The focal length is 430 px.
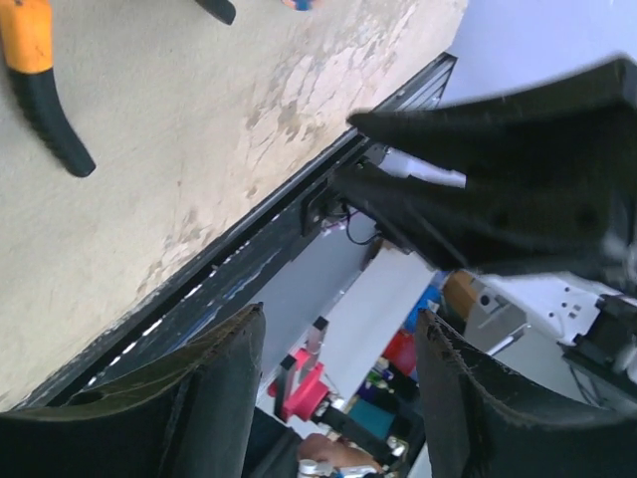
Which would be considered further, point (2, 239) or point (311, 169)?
point (311, 169)

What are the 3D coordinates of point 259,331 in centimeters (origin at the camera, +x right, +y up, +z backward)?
(-1.8, -2.9, -13.7)

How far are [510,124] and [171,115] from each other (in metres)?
0.184

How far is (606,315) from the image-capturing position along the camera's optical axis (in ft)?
1.448

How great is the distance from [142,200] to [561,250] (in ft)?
0.778

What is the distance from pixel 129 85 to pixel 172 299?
0.210 meters

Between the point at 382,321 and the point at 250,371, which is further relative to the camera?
the point at 382,321

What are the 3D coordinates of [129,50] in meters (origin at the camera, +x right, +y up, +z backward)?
(-0.087, 0.088, -0.208)

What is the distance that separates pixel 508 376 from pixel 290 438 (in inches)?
44.50

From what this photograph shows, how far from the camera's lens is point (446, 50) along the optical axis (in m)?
0.674

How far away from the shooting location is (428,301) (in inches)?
119.66

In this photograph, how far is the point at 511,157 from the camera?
0.195 meters

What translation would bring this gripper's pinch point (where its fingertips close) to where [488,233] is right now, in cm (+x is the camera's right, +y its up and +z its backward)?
(6.3, 2.8, -2.4)

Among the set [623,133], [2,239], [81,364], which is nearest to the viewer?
[623,133]

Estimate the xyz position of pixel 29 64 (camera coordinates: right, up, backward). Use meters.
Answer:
(-0.103, 0.063, -0.165)

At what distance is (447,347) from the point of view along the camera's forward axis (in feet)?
0.329

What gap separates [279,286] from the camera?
1.934ft

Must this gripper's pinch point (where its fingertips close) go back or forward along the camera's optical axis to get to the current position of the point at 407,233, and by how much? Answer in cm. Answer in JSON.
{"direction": "forward", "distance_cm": 6.7}

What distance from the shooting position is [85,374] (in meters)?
0.339

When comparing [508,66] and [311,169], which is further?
[508,66]

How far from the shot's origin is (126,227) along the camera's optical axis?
0.281 metres

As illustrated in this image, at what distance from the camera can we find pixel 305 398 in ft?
3.609

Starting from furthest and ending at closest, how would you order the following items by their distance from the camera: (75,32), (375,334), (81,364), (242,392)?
(375,334) > (81,364) > (75,32) > (242,392)

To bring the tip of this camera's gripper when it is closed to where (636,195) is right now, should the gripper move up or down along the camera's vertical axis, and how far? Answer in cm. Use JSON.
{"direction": "up", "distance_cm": 4.1}

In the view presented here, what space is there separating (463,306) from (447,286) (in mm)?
182

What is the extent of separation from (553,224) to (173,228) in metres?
0.258

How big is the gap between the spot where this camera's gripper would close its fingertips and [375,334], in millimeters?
2827
